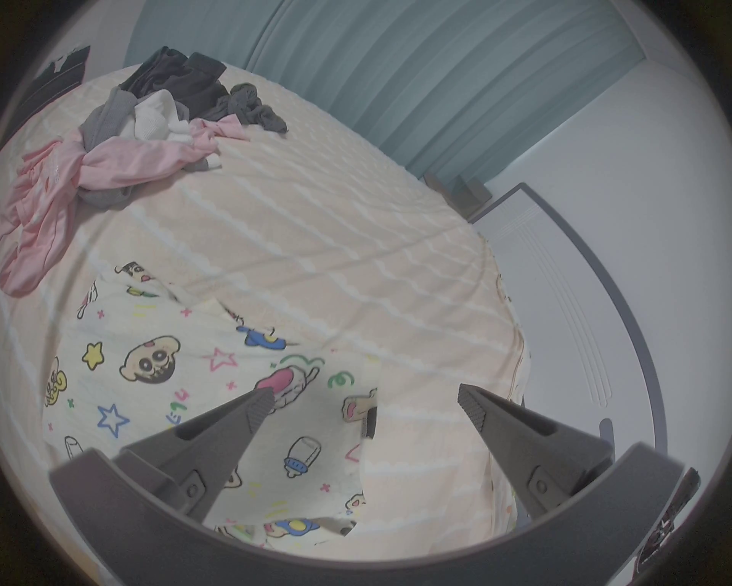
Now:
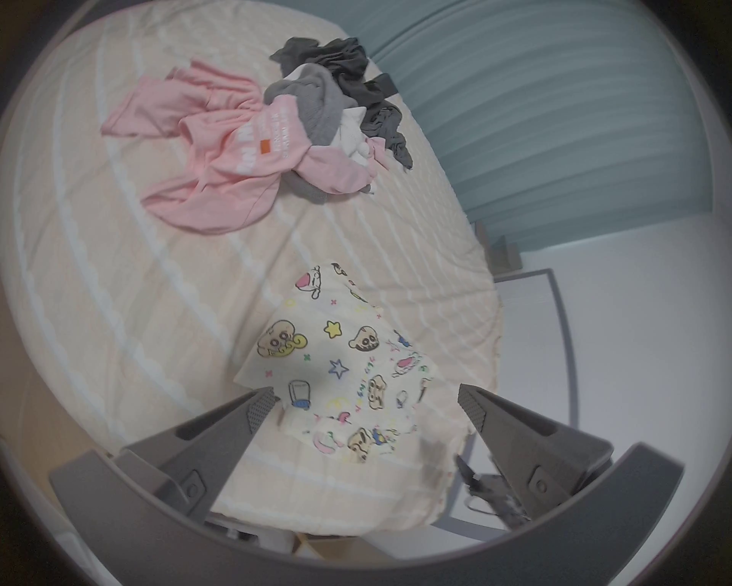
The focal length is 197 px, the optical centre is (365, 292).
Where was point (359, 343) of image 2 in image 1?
[137, 370]
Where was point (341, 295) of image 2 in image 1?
[113, 301]
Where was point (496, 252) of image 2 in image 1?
[459, 195]
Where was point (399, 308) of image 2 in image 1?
[288, 289]
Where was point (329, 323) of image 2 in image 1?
[90, 346]
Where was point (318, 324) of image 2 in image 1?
[78, 352]
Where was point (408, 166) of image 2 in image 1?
[283, 130]
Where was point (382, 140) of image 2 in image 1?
[232, 116]
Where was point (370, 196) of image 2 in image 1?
[214, 171]
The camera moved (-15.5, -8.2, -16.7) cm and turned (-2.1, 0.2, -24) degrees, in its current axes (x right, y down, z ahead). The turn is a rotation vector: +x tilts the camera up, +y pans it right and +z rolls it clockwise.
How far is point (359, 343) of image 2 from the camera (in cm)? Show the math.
Same point in image 1: (137, 370)
Lens distortion: too large to triangulate
Depth ≈ 24.9 cm
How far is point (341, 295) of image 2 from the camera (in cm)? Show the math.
Same point in image 1: (113, 301)
Lens distortion: too large to triangulate
Depth ≈ 25.1 cm
